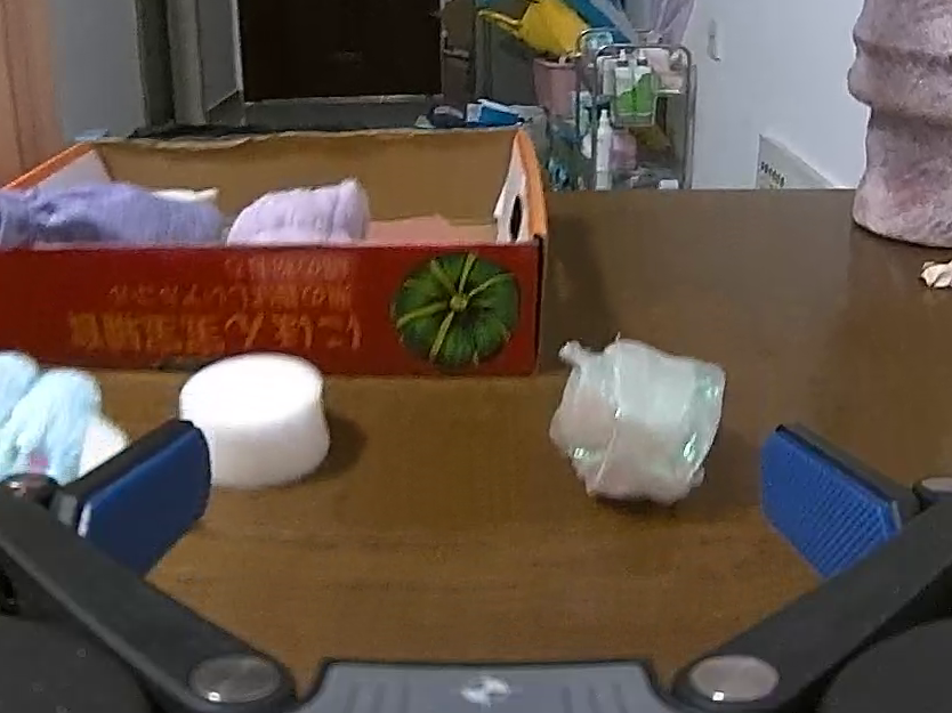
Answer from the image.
Q1. How wide is the crumpled plastic bag, so I know how far to open the claw?
A1. 6.0 centimetres

Q2. Give me the depth of the vase.
A2. 51.9 centimetres

Q3. Along the viewing direction, how far away is the crumpled plastic bag?
A3. 29.0 centimetres

Q4. Could you work out the distance between the vase near [938, 81] and the crumpled plastic bag near [638, 418]?
A4. 38.2 centimetres

